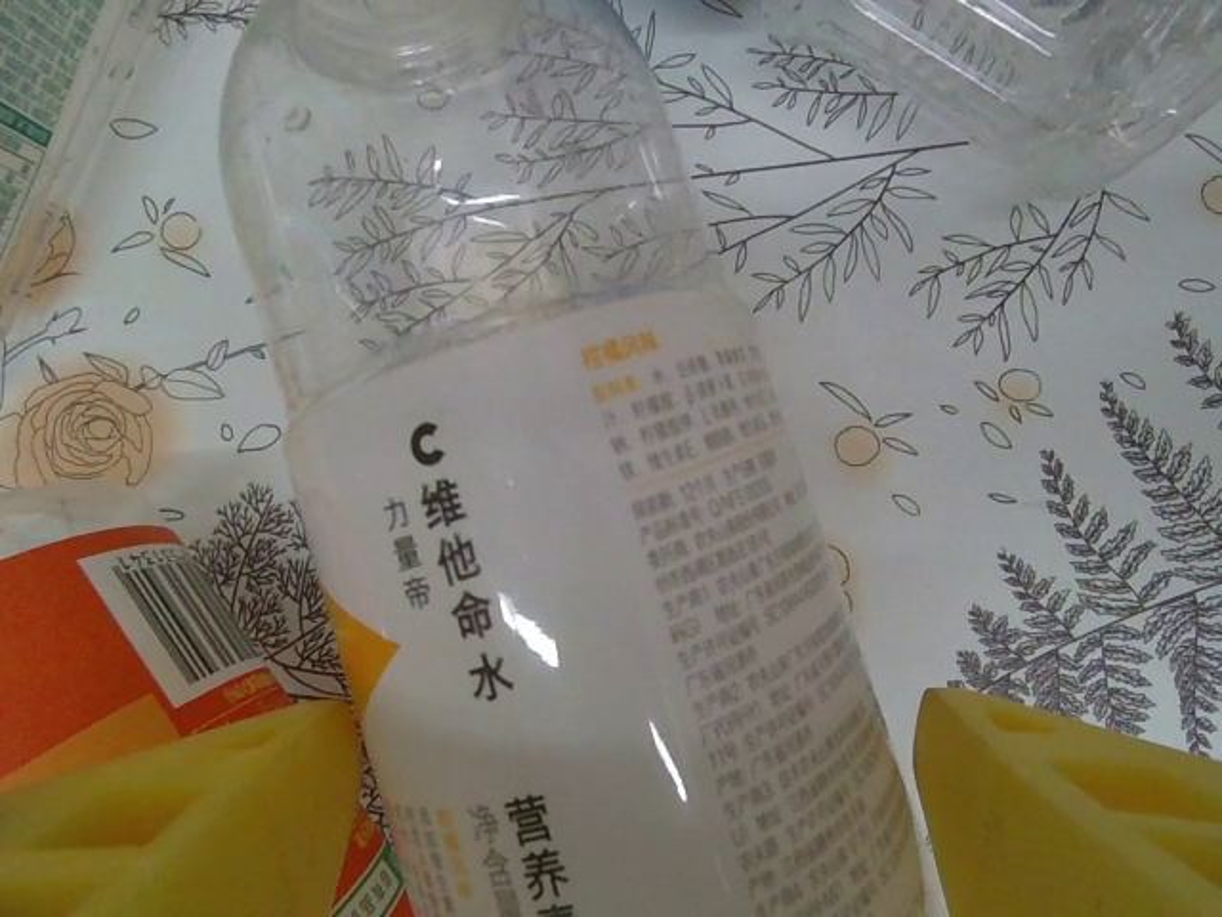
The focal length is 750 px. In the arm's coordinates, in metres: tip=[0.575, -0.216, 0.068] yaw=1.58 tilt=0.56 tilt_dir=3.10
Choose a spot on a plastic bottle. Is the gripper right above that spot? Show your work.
Plastic bottle: pixel (621, 717)
Where the gripper would land: (631, 732)
Offset right in the picture ≈ -0.002 m
Offset up in the picture ≈ 0.006 m
Picture right, in the arm's axes = (cos(yaw), sin(yaw)) = (cos(1.58), sin(1.58)) = (-0.009, 1.000)
Picture up, in the arm's axes = (-sin(yaw), cos(yaw)) = (-1.000, -0.009)
Move = offset right * picture right + offset up * picture up = -0.002 * (-0.009, 1.000) + 0.006 * (-1.000, -0.009) = (-0.006, -0.002) m
Goal = tip + move = (0.575, -0.216) + (-0.006, -0.002) = (0.569, -0.218) m
Length of the move = sqrt((-0.006)^2 + (-0.002)^2) = 0.006 m
Lined up (within 0.02 m)? 0.006 < 0.02, so yes
